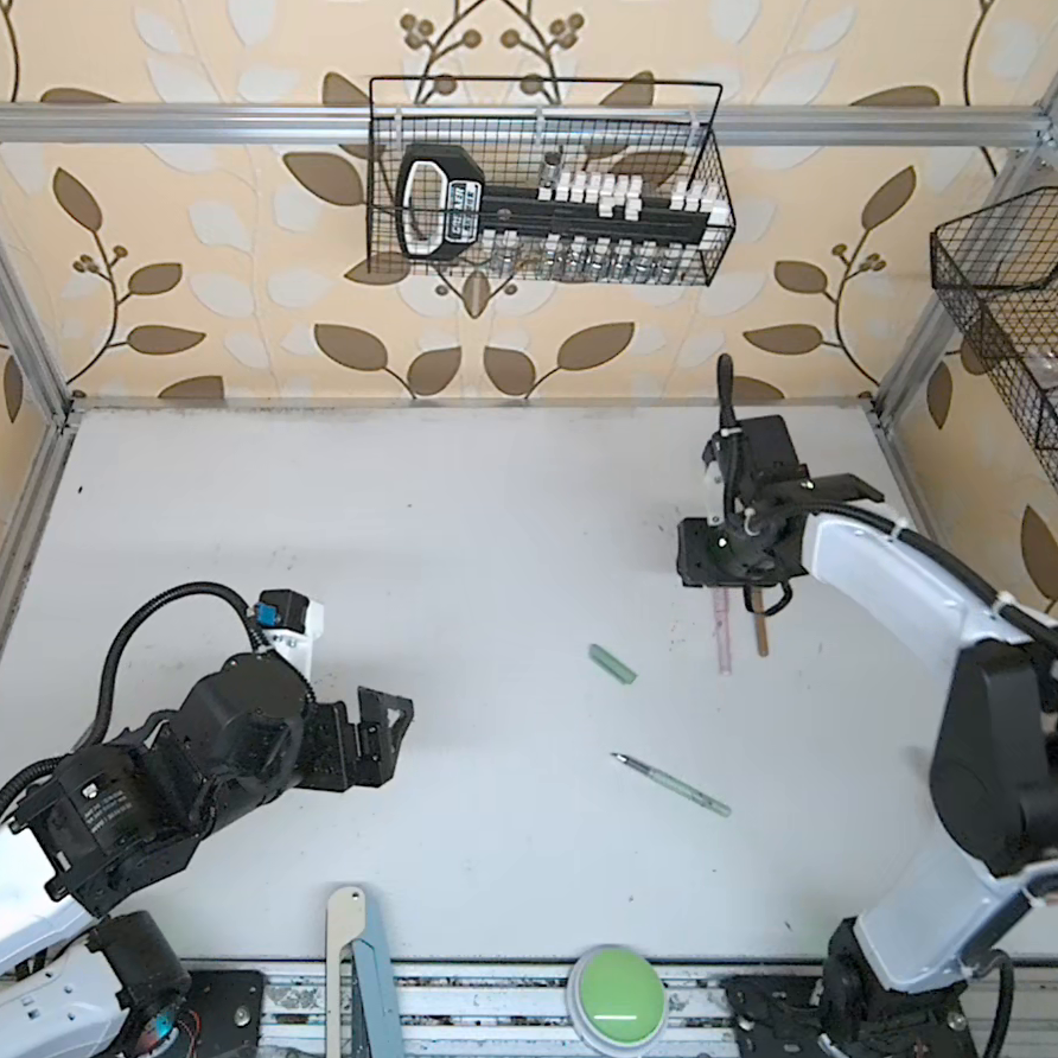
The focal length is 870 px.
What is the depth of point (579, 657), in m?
0.978
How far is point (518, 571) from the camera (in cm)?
91.5
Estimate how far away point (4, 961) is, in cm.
46.2
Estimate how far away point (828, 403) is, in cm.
123.4
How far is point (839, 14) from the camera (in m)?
0.861
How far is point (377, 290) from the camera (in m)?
1.119
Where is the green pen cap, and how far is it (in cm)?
(597, 652), 97.2 cm
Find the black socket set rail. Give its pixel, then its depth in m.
(447, 206), 0.847 m
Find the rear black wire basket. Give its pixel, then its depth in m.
(471, 182), 0.827 m
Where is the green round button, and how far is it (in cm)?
(619, 1000), 74.7 cm
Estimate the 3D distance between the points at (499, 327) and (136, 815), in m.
0.819
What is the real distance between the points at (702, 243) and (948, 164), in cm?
36.3
